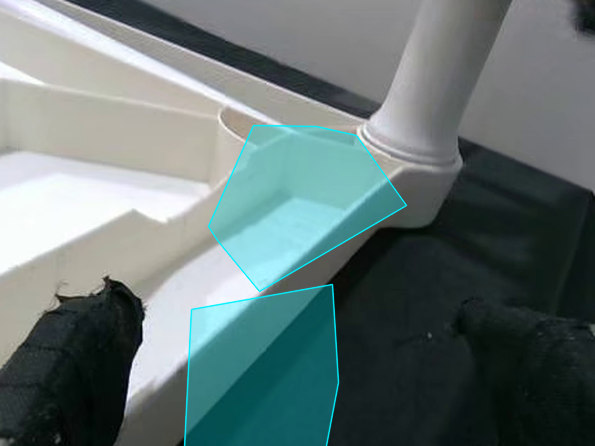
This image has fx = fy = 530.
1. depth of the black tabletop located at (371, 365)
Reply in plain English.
The z-distance from the camera to the black tabletop located at (371, 365) is 205 millimeters.
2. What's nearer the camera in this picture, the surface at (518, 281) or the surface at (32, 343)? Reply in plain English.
Measured from the camera, the closer of the surface at (518, 281) and the surface at (32, 343) is the surface at (32, 343).
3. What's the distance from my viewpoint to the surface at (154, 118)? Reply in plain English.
The estimated depth of the surface at (154, 118) from the camera is 254 millimeters.
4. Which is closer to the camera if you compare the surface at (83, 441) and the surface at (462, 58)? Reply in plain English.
Between the surface at (83, 441) and the surface at (462, 58), the one more in the foreground is the surface at (83, 441).
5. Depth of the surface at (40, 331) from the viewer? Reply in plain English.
The surface at (40, 331) has a depth from the camera of 74 millimeters.
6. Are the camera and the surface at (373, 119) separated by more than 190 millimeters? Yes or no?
yes
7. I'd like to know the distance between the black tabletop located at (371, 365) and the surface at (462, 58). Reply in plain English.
The 3D distance between the black tabletop located at (371, 365) and the surface at (462, 58) comes to 150 millimeters.
